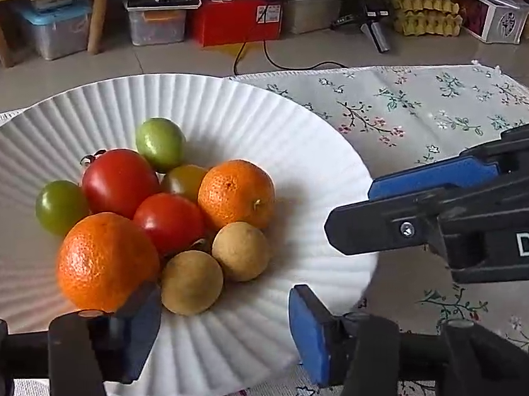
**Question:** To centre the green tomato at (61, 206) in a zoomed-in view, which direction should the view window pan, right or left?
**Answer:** Left

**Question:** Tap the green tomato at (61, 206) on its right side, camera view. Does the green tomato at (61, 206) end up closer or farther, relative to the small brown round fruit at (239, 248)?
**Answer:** Farther

